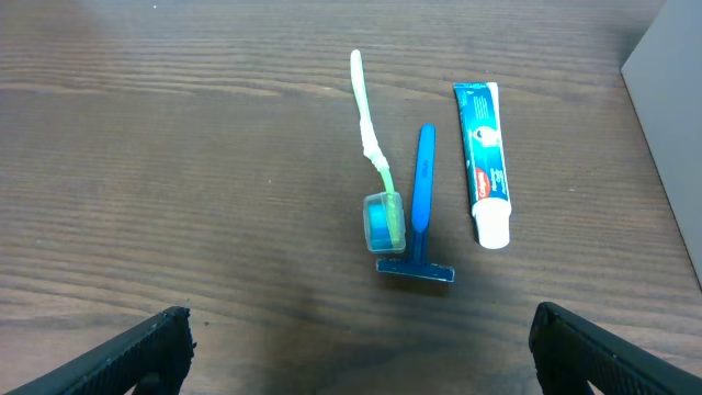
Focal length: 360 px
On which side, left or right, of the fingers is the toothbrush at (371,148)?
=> right
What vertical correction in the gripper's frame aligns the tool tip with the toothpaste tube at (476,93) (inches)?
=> 1.1 in up
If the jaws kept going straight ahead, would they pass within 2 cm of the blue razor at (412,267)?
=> no
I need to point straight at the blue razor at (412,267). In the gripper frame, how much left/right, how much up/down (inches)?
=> 1.3 in to the right, 1.9 in down
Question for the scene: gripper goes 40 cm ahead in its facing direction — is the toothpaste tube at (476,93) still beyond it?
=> no
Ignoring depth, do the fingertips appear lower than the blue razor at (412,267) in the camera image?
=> yes
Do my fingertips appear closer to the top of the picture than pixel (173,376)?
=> yes
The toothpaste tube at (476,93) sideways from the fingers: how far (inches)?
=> 3.5 in to the right
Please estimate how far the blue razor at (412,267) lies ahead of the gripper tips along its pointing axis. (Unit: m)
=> approx. 0.088 m
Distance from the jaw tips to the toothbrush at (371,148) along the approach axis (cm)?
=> approx. 17.0 cm
